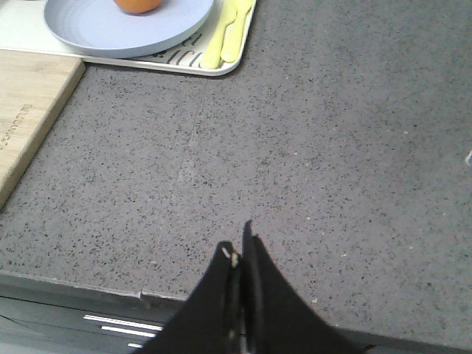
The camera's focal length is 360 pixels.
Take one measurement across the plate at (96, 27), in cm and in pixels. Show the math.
Physical size ≈ 18.4 cm
Edges: (49, 29), (197, 29)
Size in pixels = 197 - 49 = 148 px
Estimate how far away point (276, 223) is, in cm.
32.9
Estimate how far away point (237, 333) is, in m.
0.086
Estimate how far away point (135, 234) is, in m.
0.328
